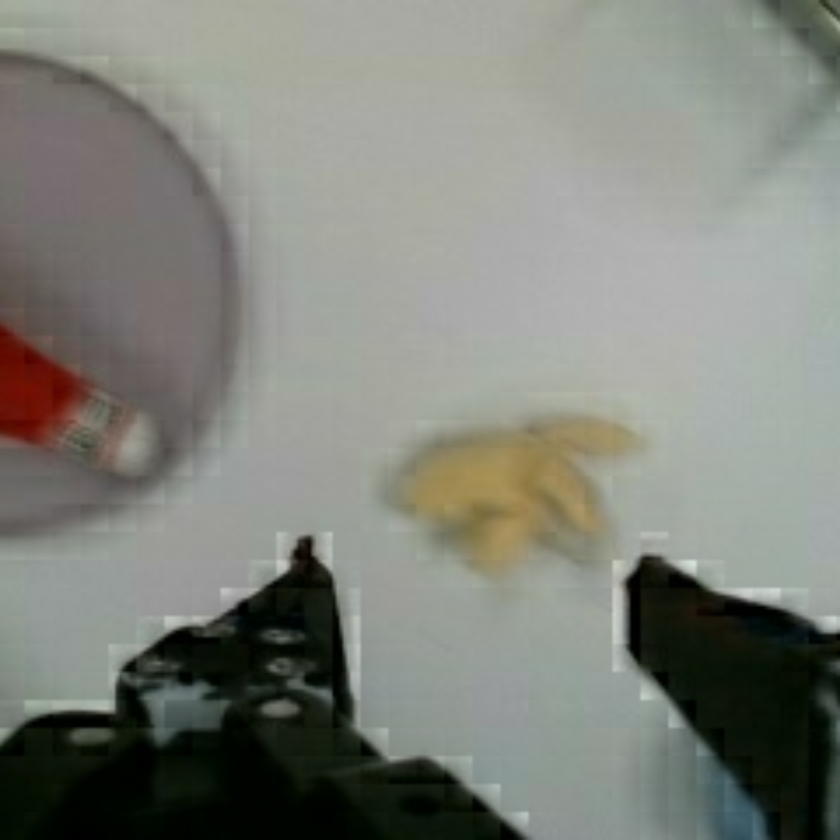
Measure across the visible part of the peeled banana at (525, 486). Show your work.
Real size ≈ 5.7 cm
Edges: (506, 432), (542, 534)
Size in pixels = √((542 - 506)² + (534 - 432)²) = 108 px
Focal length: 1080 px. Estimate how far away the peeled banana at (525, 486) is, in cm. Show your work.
Depth = focal length · real size / size in pixels = 1080 · 5.7 / 108 = 57.0 cm
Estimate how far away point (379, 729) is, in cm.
57.3
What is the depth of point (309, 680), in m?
0.120
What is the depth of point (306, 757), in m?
0.099
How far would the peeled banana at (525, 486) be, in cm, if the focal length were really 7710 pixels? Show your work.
Depth = focal length · real size / size in pixels = 7710 · 5.7 / 108 = 406.9 cm
